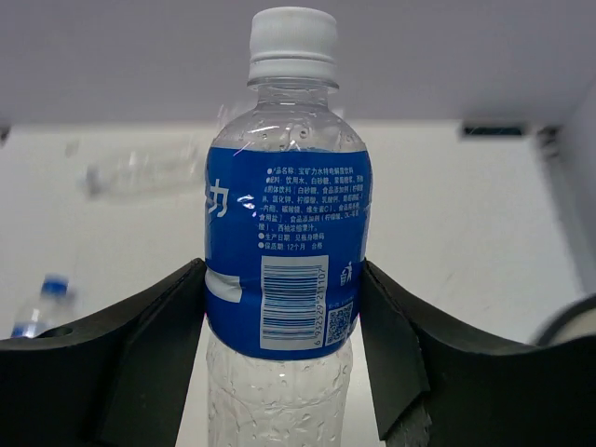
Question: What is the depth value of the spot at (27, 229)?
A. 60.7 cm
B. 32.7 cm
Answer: A

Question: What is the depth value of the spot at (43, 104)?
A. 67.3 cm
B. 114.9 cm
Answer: A

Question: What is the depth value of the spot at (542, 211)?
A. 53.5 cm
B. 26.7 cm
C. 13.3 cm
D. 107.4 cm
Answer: A

